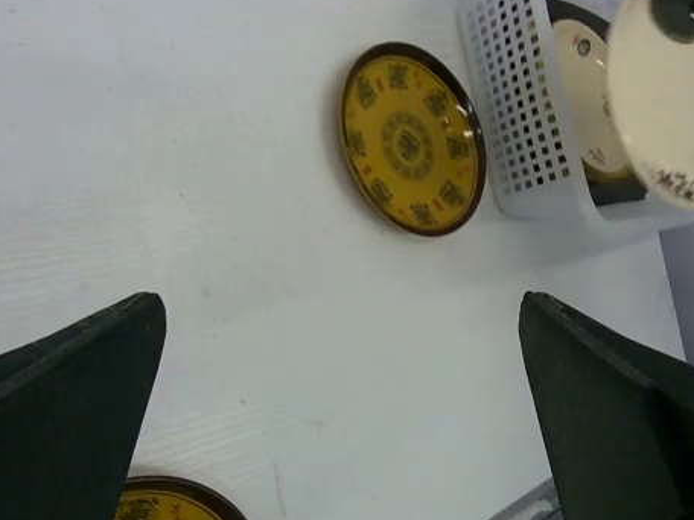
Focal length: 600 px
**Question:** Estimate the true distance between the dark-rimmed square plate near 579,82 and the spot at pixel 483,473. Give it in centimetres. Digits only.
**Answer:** 35.3

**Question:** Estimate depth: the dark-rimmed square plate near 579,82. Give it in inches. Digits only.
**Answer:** 21.0

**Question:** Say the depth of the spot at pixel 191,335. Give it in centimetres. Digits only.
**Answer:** 32.3

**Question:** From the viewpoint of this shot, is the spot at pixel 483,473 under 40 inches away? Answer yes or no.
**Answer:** Yes.

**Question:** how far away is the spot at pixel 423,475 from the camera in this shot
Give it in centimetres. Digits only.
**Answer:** 41.3

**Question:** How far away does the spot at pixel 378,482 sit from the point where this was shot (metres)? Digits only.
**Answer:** 0.388

